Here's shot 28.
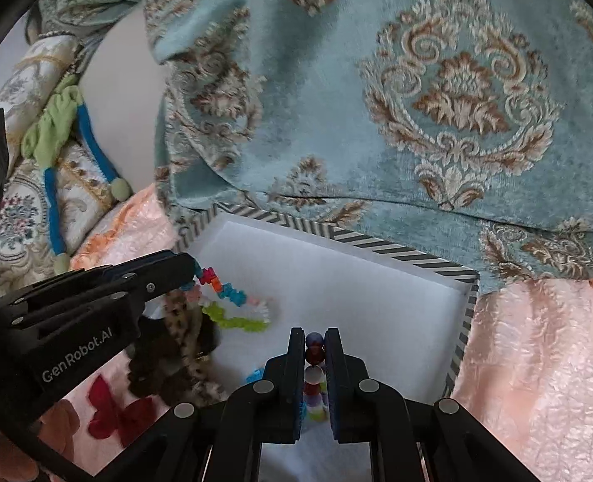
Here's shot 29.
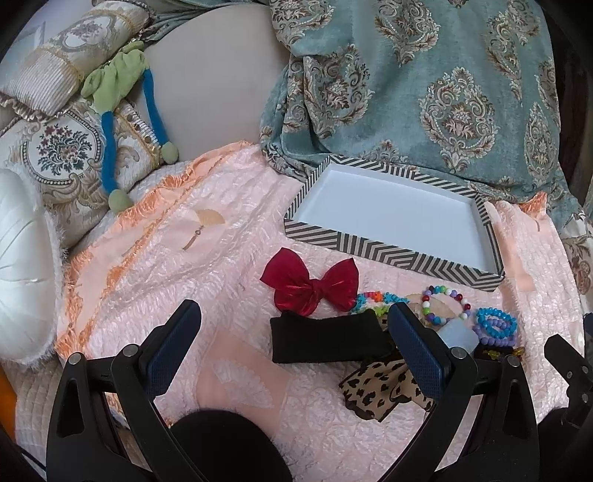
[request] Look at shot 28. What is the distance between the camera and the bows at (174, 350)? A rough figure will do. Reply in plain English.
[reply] I'd say 20 centimeters.
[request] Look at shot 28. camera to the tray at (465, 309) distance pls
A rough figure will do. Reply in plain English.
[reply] It's 18 centimeters away.
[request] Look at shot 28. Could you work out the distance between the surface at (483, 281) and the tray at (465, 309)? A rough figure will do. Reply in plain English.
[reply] Estimated: 5 centimeters.
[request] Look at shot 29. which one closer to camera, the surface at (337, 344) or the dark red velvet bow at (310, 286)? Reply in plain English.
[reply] I'd say the surface at (337, 344).
